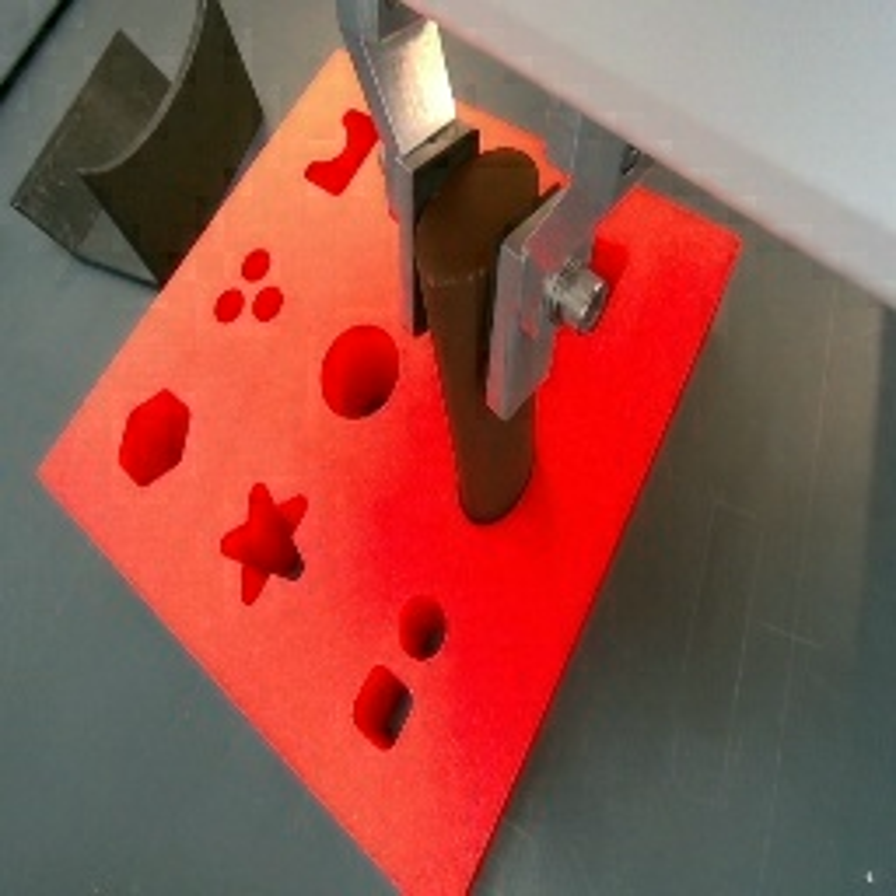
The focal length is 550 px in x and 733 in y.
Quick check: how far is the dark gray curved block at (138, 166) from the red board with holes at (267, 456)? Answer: approx. 6.5 inches
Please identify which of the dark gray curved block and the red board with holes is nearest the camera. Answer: the red board with holes
